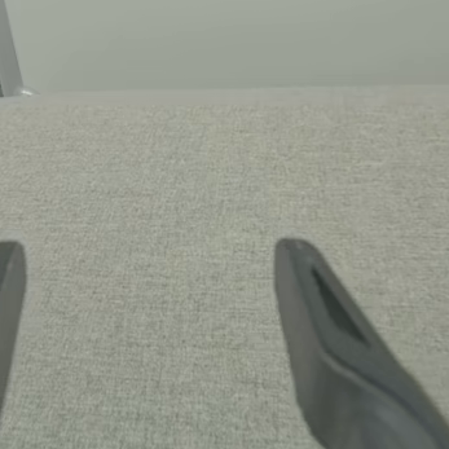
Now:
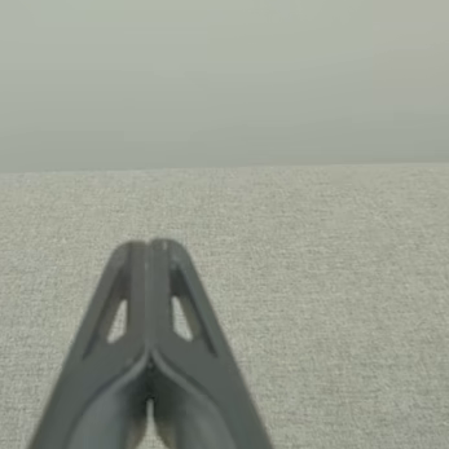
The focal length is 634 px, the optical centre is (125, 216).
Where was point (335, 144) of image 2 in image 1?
out of view
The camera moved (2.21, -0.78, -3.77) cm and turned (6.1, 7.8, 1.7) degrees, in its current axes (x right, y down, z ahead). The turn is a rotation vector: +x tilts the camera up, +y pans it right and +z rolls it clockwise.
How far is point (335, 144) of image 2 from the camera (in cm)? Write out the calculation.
Same point in image 1: out of view, so can't triangulate
Depth: about 70.8 cm
